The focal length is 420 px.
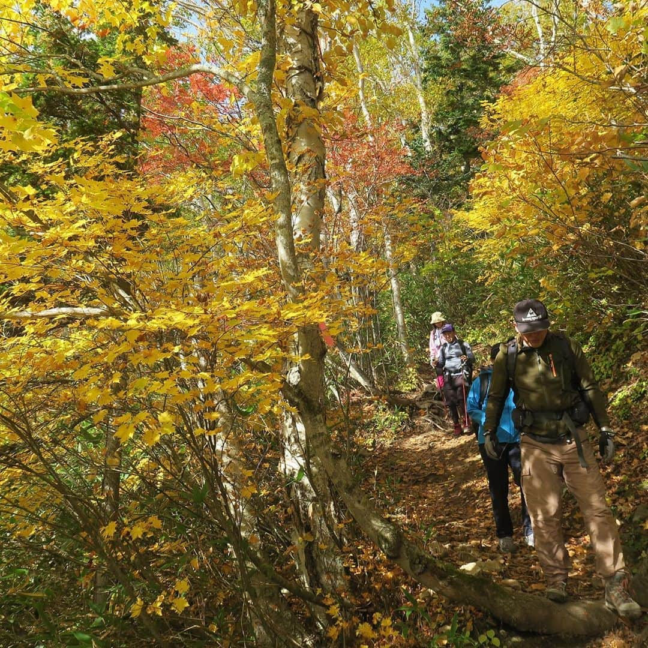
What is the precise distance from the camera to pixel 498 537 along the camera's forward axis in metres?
3.84

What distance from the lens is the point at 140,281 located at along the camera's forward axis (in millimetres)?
2889

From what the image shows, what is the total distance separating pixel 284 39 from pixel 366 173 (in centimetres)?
564

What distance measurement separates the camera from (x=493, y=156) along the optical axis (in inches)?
158

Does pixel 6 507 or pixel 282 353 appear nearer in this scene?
pixel 282 353

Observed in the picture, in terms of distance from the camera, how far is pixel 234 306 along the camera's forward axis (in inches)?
100.0

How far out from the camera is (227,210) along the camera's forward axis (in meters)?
6.34

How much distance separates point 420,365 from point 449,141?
30.7 feet

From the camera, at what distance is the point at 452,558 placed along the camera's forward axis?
3645 mm

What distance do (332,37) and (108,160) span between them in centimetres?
246

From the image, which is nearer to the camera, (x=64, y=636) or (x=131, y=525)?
(x=64, y=636)

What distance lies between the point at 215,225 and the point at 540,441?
3.17m

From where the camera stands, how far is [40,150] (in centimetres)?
237

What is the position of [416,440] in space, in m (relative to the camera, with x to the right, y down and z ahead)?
(1.58, 1.99, 7.21)

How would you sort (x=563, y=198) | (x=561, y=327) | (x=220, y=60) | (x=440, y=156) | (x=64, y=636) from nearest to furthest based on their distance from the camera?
(x=64, y=636)
(x=563, y=198)
(x=561, y=327)
(x=220, y=60)
(x=440, y=156)

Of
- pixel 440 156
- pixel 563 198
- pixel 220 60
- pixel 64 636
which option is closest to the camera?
pixel 64 636

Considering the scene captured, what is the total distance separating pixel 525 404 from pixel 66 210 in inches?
130

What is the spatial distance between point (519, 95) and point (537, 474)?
7.14 metres

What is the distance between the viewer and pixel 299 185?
348cm

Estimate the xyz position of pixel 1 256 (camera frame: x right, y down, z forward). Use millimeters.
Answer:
(-1706, -357, 2221)

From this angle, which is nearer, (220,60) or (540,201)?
(540,201)

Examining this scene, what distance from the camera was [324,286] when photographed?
3.75 metres

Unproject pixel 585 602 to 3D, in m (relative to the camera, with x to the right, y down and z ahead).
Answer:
(1.70, 1.81, 2.72)
